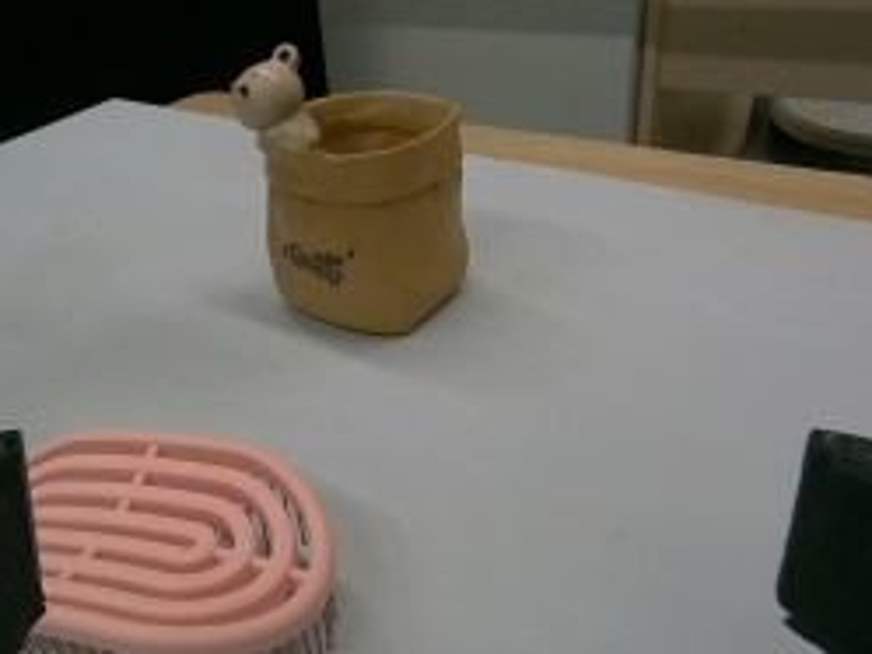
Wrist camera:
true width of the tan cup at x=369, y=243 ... 75 mm
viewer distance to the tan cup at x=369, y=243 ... 285 mm
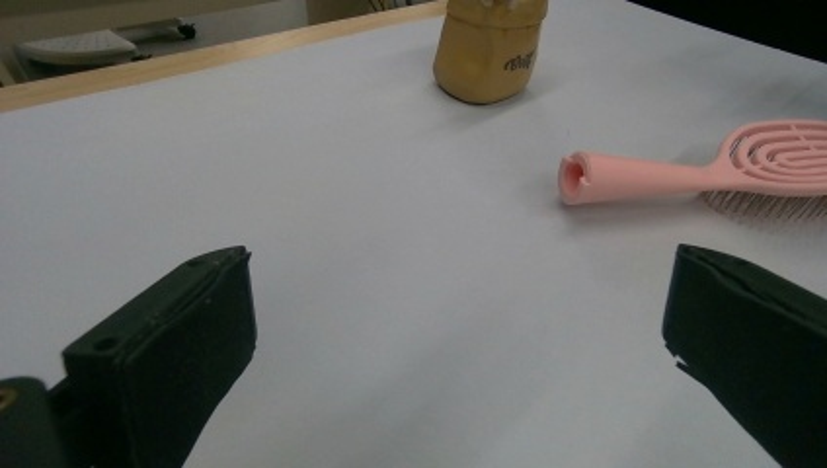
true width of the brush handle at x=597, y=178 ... 22 mm
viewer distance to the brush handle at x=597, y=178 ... 231 mm
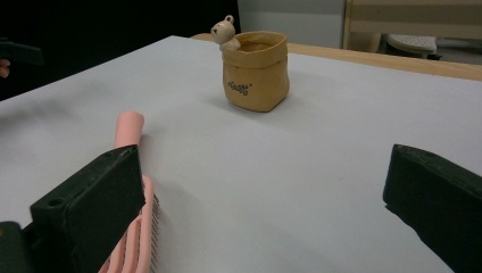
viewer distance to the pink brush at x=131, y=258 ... 161 mm
